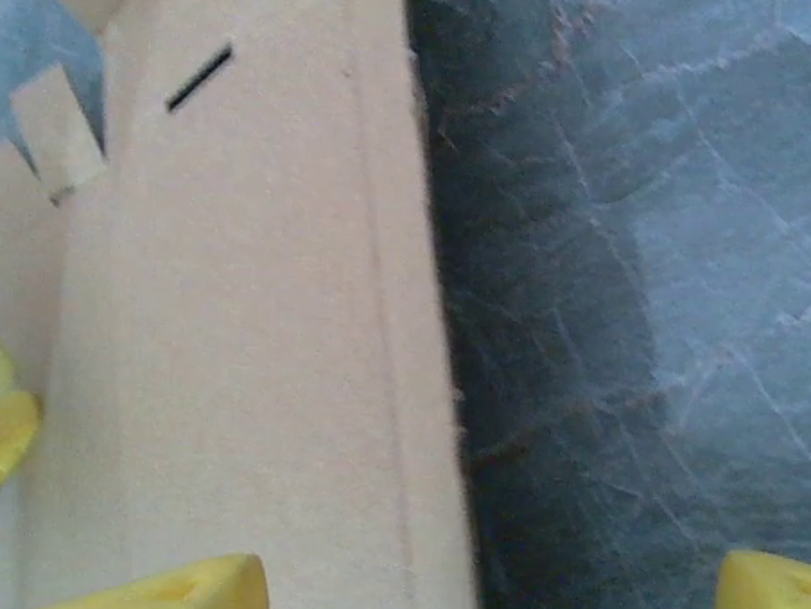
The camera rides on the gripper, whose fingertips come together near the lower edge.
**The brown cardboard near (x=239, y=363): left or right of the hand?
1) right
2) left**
2

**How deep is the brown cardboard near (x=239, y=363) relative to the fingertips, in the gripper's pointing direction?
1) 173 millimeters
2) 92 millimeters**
2

